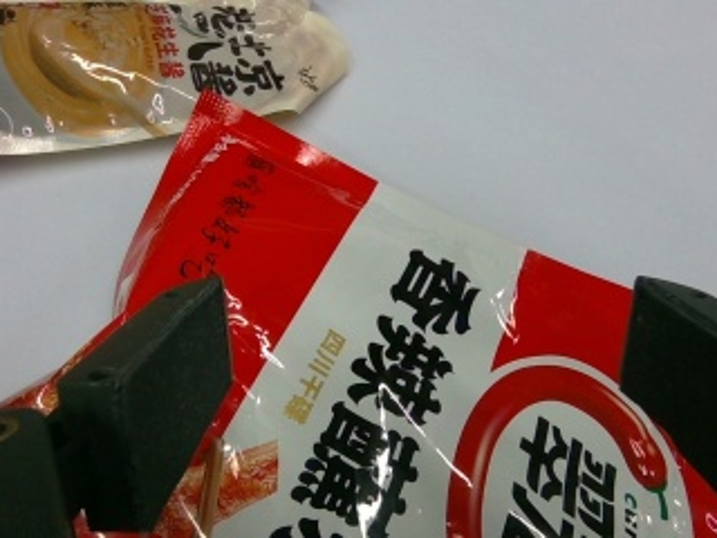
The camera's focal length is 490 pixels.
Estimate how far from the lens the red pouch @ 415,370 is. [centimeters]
It's about 13.7 cm away.
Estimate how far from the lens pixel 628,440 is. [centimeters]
It's about 13.4 cm away.
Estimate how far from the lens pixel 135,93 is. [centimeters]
It's about 17.5 cm away.
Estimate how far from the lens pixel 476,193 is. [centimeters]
It's about 18.4 cm away.
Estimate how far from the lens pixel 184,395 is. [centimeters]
It's about 7.9 cm away.
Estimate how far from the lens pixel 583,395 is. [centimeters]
It's about 14.1 cm away.
